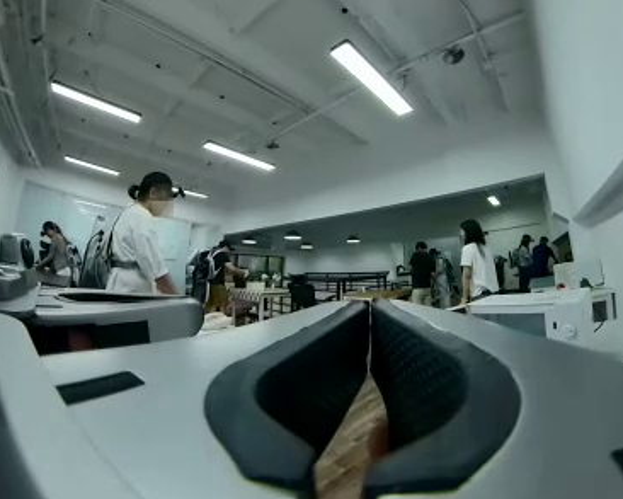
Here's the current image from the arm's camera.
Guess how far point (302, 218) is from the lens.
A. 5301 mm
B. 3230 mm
A.
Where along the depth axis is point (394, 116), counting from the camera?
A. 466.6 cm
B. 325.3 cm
B.
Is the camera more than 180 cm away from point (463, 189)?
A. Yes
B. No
A.
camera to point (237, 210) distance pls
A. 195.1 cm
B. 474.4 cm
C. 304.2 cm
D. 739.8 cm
D.
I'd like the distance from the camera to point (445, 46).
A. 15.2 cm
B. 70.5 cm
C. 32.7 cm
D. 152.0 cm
D.
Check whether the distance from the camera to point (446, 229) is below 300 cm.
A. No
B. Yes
A.
